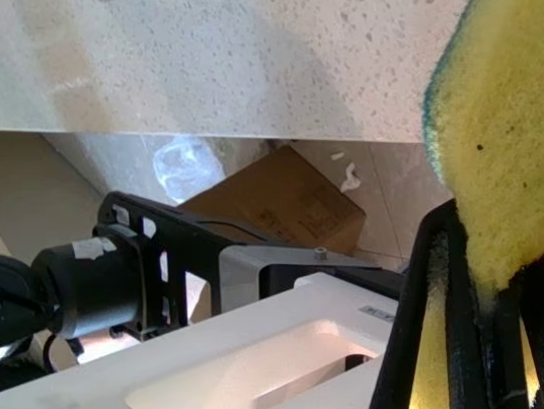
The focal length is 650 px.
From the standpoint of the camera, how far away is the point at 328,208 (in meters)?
1.830

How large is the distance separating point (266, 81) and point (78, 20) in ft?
0.668

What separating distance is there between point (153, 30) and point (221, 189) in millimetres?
1373

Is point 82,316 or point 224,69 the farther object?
point 82,316

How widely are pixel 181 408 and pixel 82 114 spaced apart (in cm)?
32.9

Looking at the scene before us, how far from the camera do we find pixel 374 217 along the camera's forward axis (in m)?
1.798

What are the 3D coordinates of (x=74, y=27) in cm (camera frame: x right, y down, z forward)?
(-14.1, -13.0, 53.7)

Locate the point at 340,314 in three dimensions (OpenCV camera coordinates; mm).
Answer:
(45, 71, 424)

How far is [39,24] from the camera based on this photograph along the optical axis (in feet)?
1.907

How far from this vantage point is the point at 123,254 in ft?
2.144

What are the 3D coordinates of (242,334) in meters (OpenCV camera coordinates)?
(-0.016, 0.078, 0.399)

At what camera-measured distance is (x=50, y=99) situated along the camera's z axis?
648 mm

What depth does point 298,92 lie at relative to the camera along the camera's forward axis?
370 mm

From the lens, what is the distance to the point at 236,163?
1.911 meters

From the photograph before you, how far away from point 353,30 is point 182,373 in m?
0.198

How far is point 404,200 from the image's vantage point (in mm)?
1687

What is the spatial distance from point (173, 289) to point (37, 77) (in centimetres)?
22.0

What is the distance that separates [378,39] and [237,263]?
28.3 cm

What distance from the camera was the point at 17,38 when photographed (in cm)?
62.6
